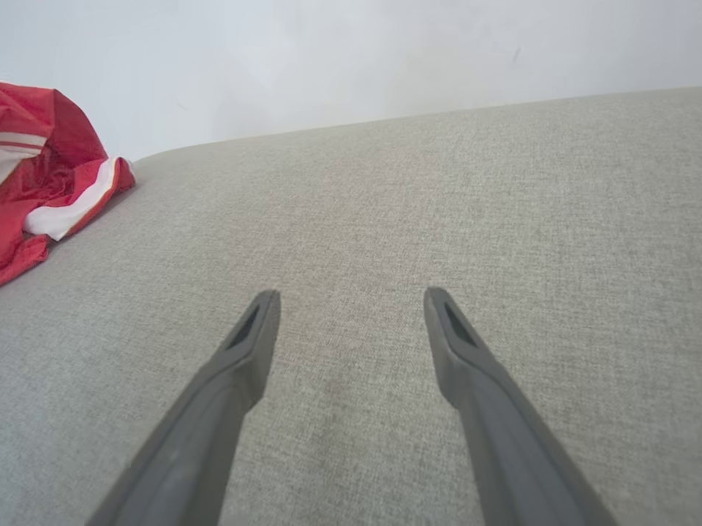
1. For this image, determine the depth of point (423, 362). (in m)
0.134 m
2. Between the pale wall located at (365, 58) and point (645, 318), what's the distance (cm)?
51.3 cm
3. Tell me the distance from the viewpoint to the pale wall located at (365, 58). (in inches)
20.6 in
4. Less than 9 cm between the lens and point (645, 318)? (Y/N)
N
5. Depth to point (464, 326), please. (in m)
0.091 m
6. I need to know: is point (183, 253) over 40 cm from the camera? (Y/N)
N
